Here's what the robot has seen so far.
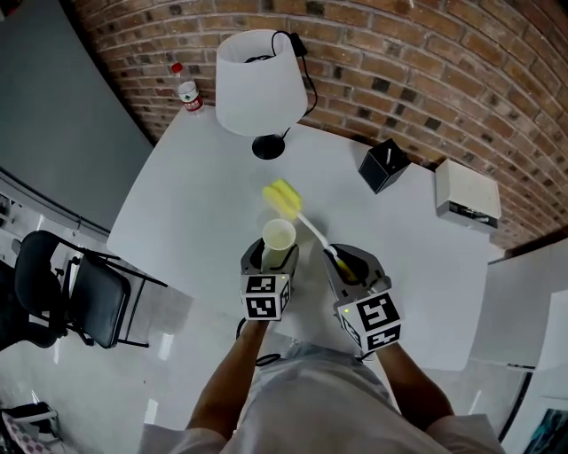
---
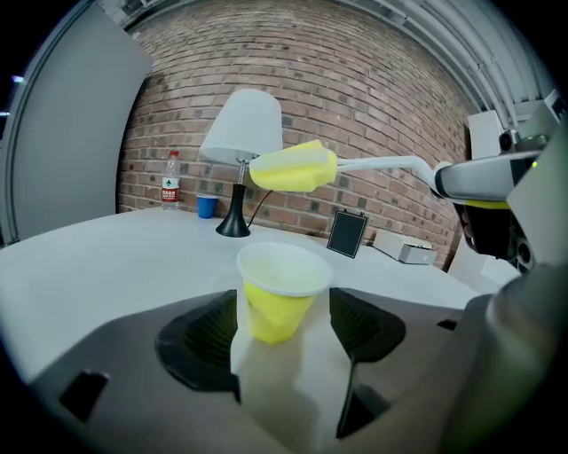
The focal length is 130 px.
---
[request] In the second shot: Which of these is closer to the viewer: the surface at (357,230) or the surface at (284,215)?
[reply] The surface at (357,230).
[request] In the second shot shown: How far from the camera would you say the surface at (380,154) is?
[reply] 453 mm.
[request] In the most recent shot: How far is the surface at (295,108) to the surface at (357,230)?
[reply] 476 mm.
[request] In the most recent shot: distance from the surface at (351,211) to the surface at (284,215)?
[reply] 270 mm.
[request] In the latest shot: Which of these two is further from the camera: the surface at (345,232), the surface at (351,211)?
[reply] The surface at (351,211).
